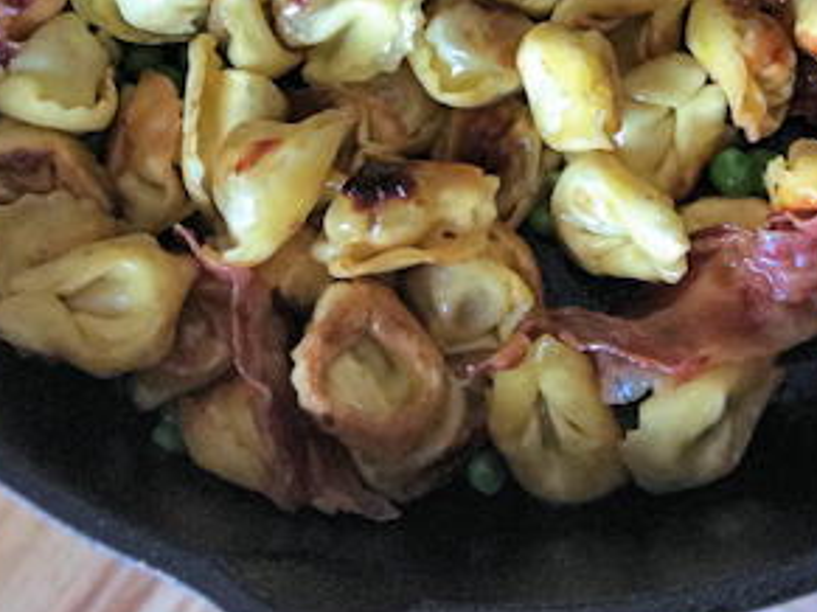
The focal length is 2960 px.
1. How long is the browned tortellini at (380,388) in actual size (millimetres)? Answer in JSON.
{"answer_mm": 38}
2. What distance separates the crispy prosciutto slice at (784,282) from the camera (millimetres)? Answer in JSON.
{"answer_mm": 518}
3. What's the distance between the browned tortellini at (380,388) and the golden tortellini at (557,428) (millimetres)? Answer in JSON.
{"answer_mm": 32}
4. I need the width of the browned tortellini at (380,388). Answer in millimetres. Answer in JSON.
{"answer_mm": 24}
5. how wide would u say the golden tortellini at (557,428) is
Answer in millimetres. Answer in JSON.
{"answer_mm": 28}
